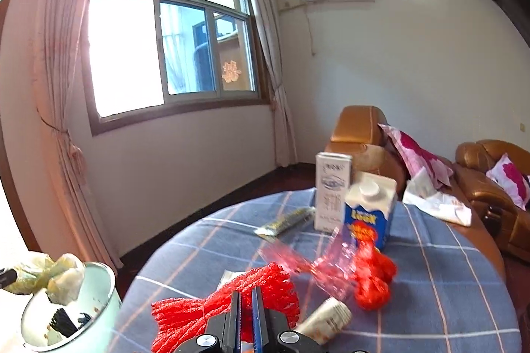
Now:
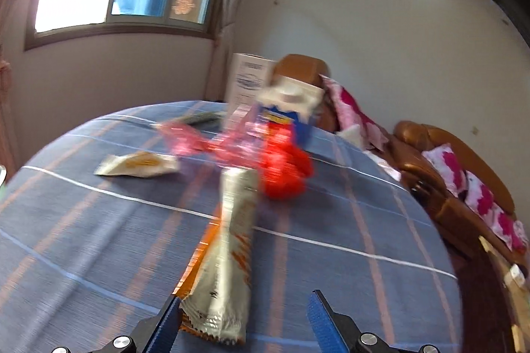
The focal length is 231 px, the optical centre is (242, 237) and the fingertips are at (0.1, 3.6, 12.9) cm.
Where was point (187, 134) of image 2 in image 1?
[290, 258]
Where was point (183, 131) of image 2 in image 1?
[286, 255]
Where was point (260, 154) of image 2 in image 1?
[352, 271]
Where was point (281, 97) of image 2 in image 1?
[364, 197]
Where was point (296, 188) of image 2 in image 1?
[383, 300]
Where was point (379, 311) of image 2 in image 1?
out of view
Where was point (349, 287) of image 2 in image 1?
out of view
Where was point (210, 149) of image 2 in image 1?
[312, 271]
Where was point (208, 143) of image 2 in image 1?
[310, 266]
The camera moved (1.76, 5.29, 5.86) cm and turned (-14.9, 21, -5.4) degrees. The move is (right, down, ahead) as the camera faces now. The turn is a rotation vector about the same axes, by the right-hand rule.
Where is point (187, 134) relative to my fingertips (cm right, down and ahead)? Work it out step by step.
Same point in image 1: (290, 258)
Lens distortion: too large to triangulate
Depth ≈ 22.3 cm
Right of the camera ≈ -5.9 cm
Down from the camera ≈ -11.0 cm
From the fingertips = (right, down, depth) − fingertips = (-5.9, -11.0, 22.3) − (0.1, 3.6, 12.9) = (-6.0, -14.6, 9.4) cm
Would the fingertips close on that exact spot? no
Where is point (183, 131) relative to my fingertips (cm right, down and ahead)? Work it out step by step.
Same point in image 1: (286, 255)
Lens distortion: too large to triangulate
Depth ≈ 22.7 cm
Right of the camera ≈ -6.4 cm
Down from the camera ≈ -11.6 cm
From the fingertips = (right, down, depth) − fingertips = (-6.4, -11.6, 22.7) − (0.1, 3.6, 12.9) = (-6.5, -15.2, 9.8) cm
Would the fingertips close on that exact spot? no
